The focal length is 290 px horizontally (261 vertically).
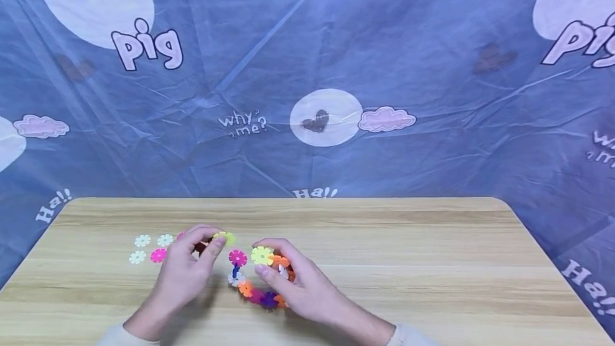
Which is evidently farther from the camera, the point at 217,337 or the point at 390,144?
the point at 390,144

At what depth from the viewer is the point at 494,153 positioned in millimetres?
618

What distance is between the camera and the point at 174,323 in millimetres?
451

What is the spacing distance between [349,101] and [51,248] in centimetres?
66.0

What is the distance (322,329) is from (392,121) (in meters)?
0.406

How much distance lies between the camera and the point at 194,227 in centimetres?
40.4

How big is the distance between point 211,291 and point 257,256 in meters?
0.176

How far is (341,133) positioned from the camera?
56.5 cm

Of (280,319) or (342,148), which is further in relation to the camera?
(342,148)

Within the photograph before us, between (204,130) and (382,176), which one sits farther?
(382,176)

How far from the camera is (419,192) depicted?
681 mm

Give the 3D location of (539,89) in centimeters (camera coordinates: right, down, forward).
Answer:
(35.1, -14.3, 51.5)

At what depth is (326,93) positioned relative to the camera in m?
0.505

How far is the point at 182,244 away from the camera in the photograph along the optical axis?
37.3cm

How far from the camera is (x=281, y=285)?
37.8cm

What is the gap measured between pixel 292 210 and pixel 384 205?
19.9 centimetres

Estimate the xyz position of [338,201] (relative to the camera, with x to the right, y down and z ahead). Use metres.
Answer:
(0.069, 0.073, 0.680)

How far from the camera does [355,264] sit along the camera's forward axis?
56.9 centimetres

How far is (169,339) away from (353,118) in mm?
508

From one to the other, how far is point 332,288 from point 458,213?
0.403 metres

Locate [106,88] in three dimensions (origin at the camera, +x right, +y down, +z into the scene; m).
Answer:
(-0.325, -0.154, 0.440)
